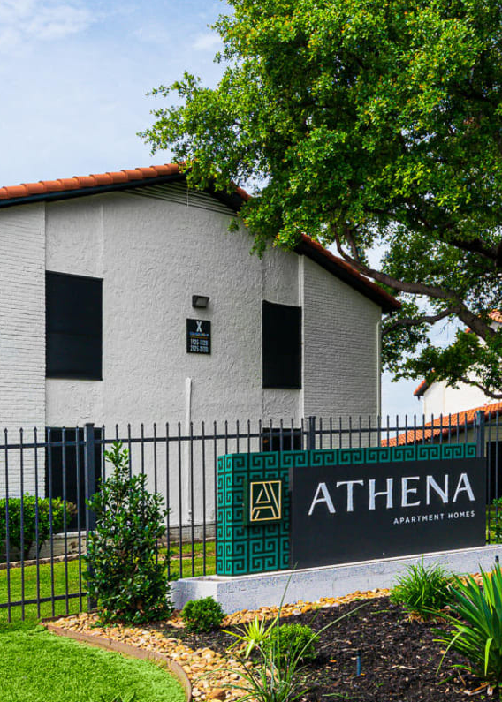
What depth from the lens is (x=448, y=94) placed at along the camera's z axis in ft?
53.0

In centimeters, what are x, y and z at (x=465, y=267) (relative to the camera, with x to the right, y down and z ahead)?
(576, -224, 2223)

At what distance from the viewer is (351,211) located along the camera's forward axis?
16.5 metres

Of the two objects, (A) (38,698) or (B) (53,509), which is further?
(B) (53,509)

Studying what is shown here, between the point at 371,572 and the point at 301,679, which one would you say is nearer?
the point at 301,679

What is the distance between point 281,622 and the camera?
7275mm

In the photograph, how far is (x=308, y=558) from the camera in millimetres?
8731

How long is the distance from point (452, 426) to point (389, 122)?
24.6 feet

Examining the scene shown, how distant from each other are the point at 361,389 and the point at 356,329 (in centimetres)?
157

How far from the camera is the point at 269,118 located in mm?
17155

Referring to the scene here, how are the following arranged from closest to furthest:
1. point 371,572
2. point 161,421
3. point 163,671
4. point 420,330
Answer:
point 163,671 → point 371,572 → point 161,421 → point 420,330

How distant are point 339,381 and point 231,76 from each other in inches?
300

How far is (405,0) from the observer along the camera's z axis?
16708 millimetres

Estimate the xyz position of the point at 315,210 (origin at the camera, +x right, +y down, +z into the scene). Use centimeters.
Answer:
(132, -280, 1688)

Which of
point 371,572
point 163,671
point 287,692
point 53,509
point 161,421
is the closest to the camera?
point 287,692

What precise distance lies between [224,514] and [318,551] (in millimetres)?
1241

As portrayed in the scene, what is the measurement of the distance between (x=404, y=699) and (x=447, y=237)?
14.1 m

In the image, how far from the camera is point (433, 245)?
22.7 metres

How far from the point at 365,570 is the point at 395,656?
310 centimetres

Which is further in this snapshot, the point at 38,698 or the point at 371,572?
the point at 371,572

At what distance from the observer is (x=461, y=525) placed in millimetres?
10179

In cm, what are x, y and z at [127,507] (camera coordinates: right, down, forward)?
(-122, 156, 827)

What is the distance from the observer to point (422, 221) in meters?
18.1
